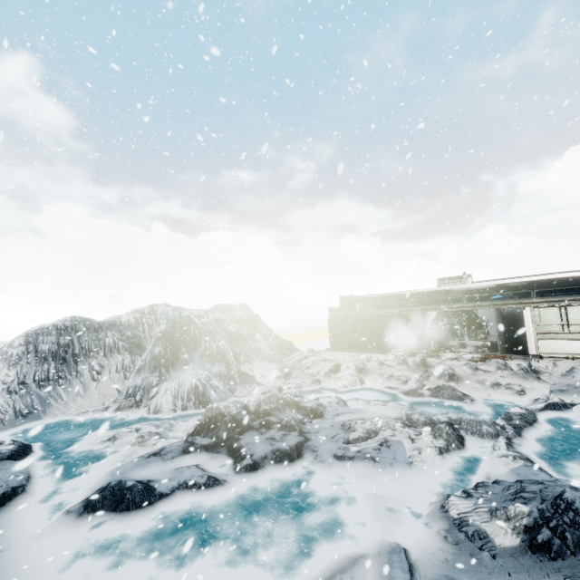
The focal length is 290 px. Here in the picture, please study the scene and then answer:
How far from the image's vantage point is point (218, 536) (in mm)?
6125

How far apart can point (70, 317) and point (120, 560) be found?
1820cm

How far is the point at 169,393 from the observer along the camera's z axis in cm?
1446

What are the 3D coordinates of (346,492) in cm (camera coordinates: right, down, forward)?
(139, 496, 711)

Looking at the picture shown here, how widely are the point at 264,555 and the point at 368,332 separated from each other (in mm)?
19156

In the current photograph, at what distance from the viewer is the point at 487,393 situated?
13195 millimetres

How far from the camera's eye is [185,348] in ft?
65.0

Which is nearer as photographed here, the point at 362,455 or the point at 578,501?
the point at 578,501

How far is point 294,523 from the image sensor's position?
6.34 meters

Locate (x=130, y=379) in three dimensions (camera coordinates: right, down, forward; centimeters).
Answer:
(-955, 536, 1742)

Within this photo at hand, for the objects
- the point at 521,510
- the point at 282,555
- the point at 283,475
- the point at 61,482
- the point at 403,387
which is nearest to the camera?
the point at 521,510

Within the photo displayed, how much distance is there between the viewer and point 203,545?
19.4ft

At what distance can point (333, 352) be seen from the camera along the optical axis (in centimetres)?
2464

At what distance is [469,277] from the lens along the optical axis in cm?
2338

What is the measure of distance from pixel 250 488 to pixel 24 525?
5094mm

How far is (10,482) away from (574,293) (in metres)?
32.4

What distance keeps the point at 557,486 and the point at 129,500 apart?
29.2ft

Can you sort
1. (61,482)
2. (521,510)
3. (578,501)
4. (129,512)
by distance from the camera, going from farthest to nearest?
(61,482) > (129,512) > (521,510) > (578,501)

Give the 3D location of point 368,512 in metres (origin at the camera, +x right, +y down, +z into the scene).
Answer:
(1.69, 4.80, 6.26)

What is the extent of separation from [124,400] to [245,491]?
1110 centimetres

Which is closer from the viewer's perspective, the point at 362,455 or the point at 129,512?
the point at 129,512

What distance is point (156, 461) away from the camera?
29.2 feet
